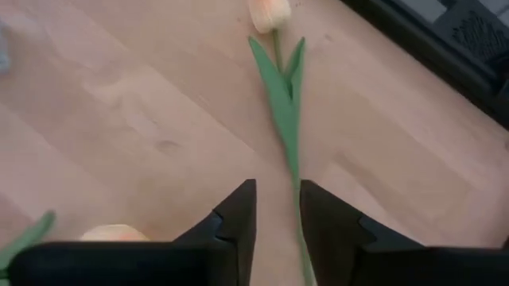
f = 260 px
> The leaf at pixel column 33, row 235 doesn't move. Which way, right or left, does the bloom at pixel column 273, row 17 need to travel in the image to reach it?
left
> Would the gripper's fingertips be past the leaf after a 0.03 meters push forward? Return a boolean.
false
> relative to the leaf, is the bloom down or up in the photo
up
